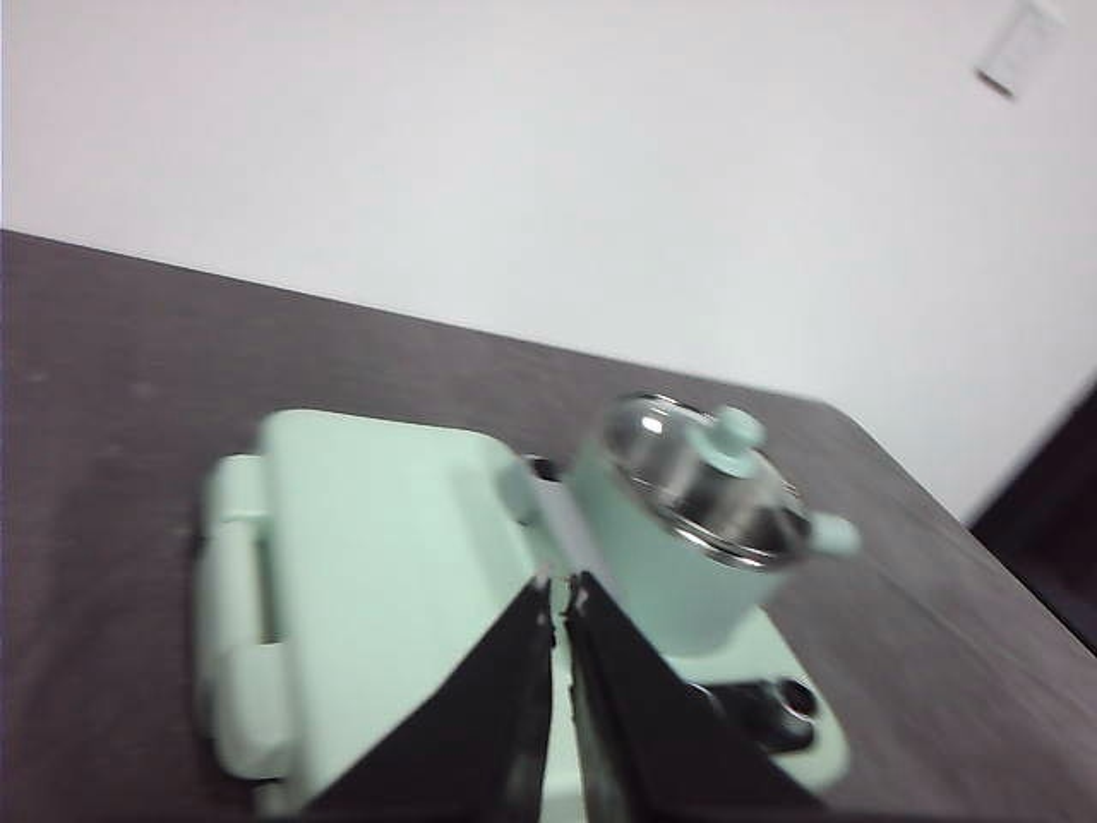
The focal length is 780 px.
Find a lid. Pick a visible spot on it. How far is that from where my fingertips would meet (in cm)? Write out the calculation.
Where the fingertips would meet: at (567, 599), depth ≈ 12.3 cm
Lid: at (691, 463), depth ≈ 48.6 cm
Forward = object depth - fingertip depth = 48.6 - 12.3 = 36.3 cm
Right of the fingertips ≈ 8.0 cm
Down from the fingertips ≈ 0.3 cm
Total distance = √(forward² + right² + down²) = √(36.3² + 8.0² + 0.3²) = 37.2 cm
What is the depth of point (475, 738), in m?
0.078
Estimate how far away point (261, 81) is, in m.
0.639
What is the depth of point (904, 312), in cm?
115.4
